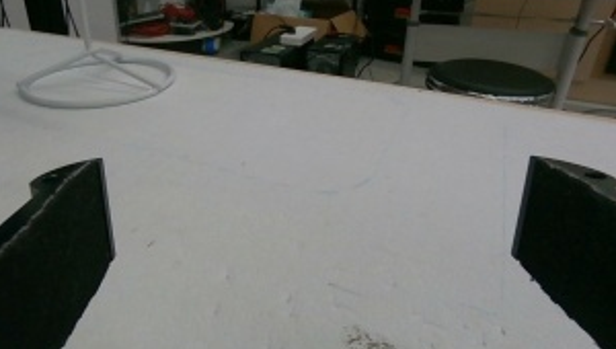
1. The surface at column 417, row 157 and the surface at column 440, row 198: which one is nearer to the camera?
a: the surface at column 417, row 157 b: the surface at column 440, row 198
b
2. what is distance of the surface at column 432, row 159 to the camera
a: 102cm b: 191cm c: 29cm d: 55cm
c
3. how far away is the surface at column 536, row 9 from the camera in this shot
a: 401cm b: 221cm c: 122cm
b
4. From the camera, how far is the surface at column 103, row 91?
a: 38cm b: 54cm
a
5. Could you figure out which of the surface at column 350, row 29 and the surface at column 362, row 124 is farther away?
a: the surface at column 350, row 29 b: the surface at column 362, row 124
a
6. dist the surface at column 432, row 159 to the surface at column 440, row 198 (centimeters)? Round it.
5cm
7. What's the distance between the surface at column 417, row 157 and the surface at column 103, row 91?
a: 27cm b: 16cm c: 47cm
a
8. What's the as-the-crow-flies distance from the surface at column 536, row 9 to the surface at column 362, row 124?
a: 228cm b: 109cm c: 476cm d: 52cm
a
